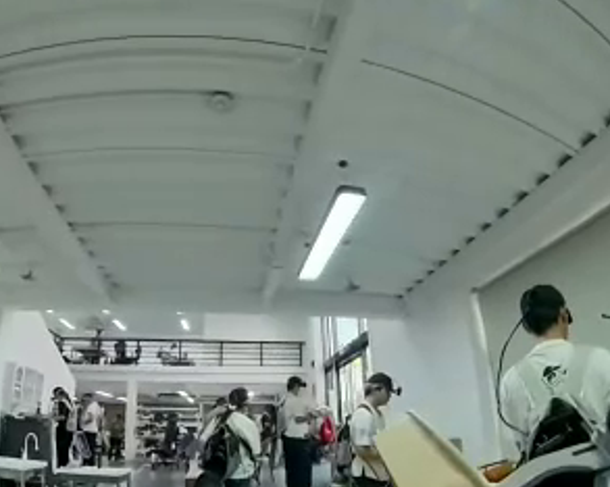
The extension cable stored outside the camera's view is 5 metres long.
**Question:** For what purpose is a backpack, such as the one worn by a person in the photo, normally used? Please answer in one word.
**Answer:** Carrying

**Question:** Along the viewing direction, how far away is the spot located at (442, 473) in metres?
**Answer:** 0.14

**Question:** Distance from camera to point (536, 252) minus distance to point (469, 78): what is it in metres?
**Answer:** 0.77

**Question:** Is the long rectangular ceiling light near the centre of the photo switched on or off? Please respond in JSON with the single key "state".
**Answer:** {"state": "on"}

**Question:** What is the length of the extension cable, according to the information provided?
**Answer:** The extension cable is 5 metres long.

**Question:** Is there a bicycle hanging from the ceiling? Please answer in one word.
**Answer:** No

